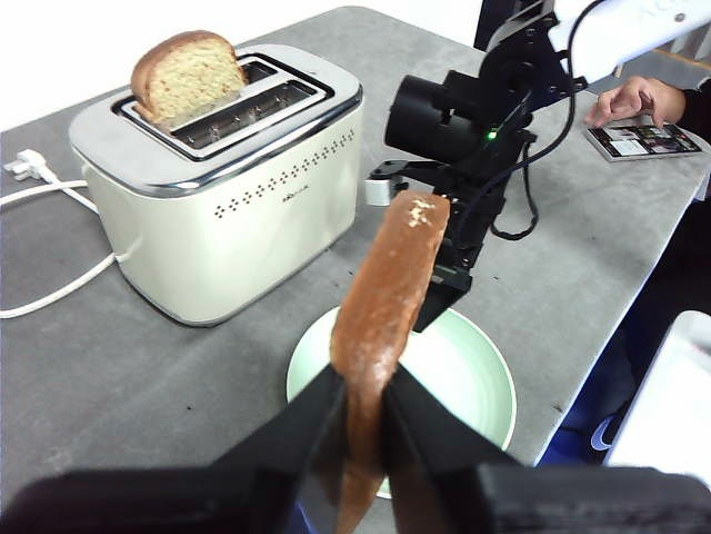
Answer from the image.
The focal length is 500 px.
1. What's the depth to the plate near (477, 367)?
That's 0.473 m.
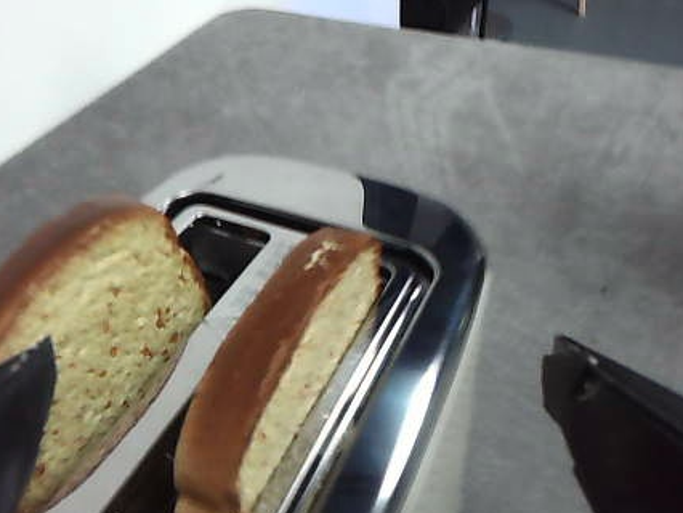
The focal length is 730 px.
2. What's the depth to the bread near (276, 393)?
That's 0.192 m.
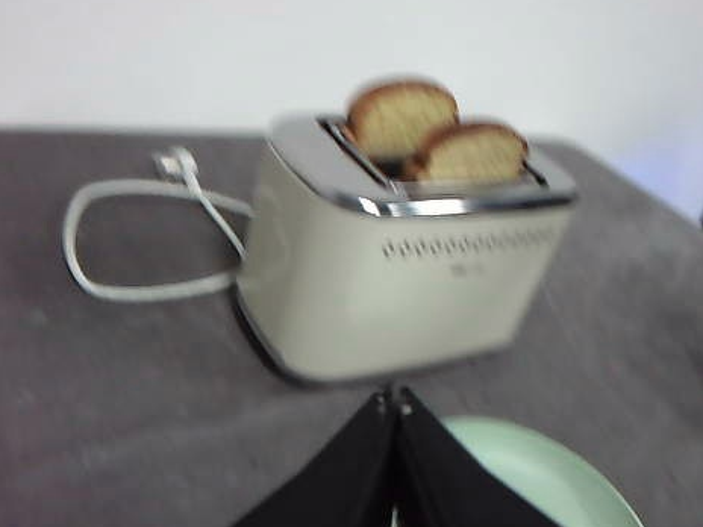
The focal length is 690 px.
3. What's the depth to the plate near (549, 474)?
That's 0.506 m.
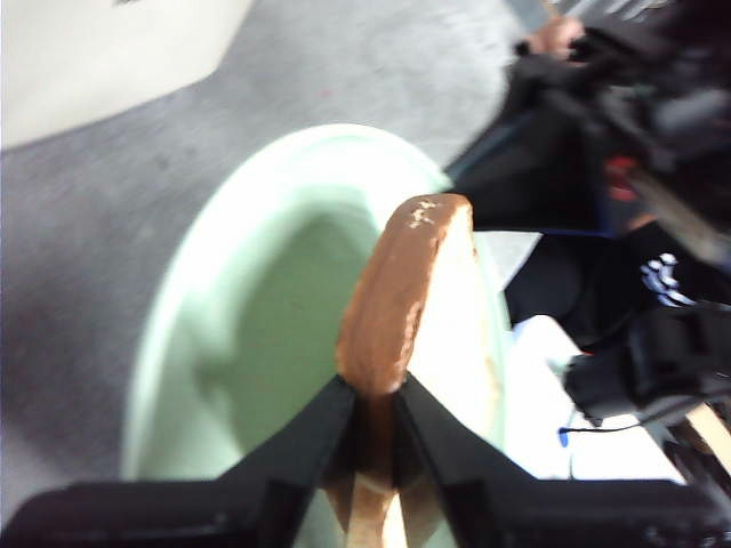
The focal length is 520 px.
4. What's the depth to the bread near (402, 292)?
That's 0.119 m.
